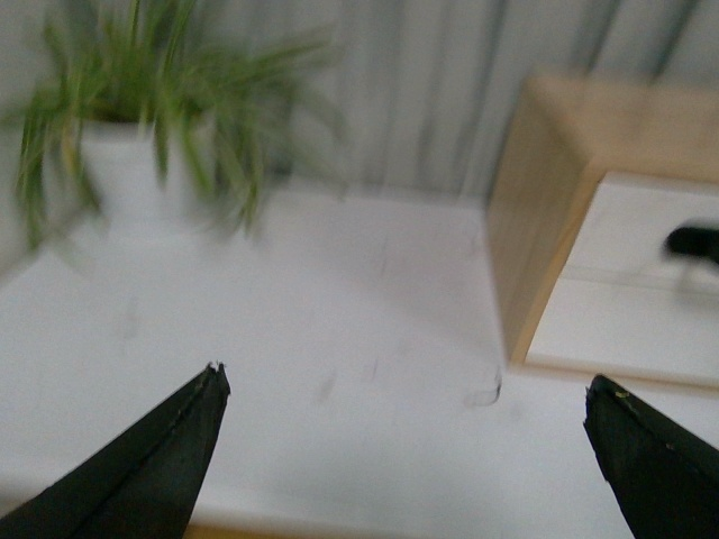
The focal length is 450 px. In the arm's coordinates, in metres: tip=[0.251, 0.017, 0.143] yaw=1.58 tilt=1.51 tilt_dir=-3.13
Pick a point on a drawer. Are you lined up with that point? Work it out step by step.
Drawer: pixel (646, 229)
Going straight down, the gripper lands: below the image
Error right in the image ≈ 0.202 m
Error up in the image ≈ 0.214 m
Image right, in the arm's axes = (cos(yaw), sin(yaw)) = (cos(1.58), sin(1.58)) = (-0.009, 1.000)
Image up, in the arm's axes = (-sin(yaw), cos(yaw)) = (-1.000, -0.009)
Move = error right * image right + error up * image up = 0.202 * (-0.009, 1.000) + 0.214 * (-1.000, -0.009) = (-0.216, 0.200) m
New position = tip + move = (0.251, 0.017) + (-0.216, 0.200) = (0.035, 0.217) m
Length of the move = sqrt((-0.216)^2 + 0.200^2) = 0.294 m
Lined up (within 0.02 m)? 0.294 >= 0.02, so no
